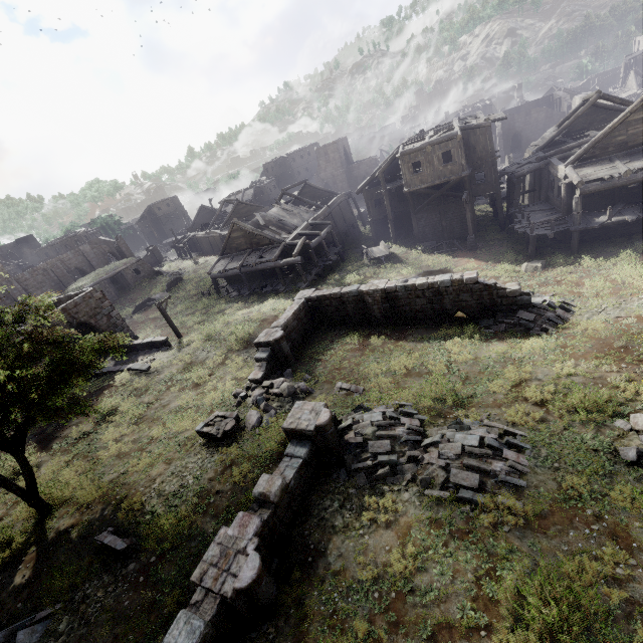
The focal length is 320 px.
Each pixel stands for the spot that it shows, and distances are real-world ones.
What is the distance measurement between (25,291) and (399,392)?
44847 millimetres

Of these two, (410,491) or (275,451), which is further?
(275,451)

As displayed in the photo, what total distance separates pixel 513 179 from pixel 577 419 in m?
24.1

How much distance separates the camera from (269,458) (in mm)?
12328

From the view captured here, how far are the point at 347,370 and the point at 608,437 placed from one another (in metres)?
9.90

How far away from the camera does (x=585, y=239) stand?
2231cm

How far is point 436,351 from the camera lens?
15.6 metres

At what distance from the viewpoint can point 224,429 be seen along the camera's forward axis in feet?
45.0

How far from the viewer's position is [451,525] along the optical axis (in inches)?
320

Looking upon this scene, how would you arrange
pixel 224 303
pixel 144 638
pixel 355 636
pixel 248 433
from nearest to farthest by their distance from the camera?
pixel 355 636 → pixel 144 638 → pixel 248 433 → pixel 224 303

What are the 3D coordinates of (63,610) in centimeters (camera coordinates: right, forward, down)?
(-733, 915, 822)

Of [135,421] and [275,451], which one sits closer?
[275,451]

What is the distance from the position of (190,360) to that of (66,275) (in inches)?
1286

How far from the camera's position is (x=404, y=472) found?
10.2 m

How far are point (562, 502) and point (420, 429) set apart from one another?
14.5 ft

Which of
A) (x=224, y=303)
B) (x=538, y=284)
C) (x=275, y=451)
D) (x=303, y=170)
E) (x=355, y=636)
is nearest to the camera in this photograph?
(x=355, y=636)

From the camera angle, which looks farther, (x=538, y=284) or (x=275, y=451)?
(x=538, y=284)

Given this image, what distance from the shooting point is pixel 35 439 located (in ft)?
55.6

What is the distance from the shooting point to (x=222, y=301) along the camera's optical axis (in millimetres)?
31672

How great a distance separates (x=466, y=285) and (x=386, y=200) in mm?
17213

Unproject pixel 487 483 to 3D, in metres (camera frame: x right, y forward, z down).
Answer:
(4.51, 8.73, 4.40)

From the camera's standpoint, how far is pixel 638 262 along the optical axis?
57.7 feet

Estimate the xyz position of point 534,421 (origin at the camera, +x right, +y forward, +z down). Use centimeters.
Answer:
(679, 1023, 318)
